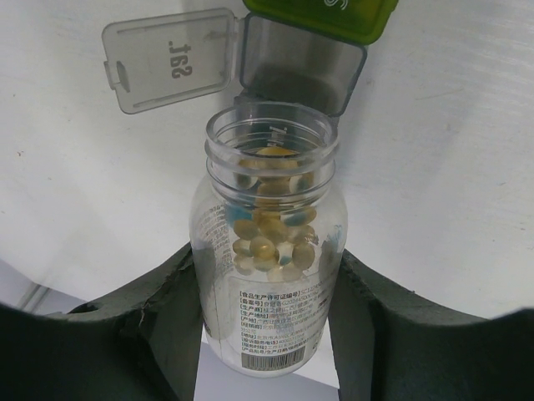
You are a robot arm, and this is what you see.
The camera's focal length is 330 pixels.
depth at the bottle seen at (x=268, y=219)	91 mm
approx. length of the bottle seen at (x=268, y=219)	98 mm
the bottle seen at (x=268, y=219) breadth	49 mm
